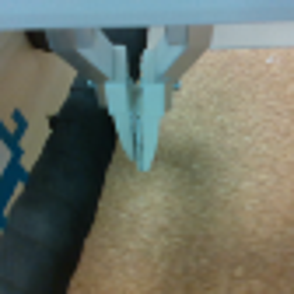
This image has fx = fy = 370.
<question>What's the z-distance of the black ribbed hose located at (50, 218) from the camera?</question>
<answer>approximately 27.4 cm</answer>
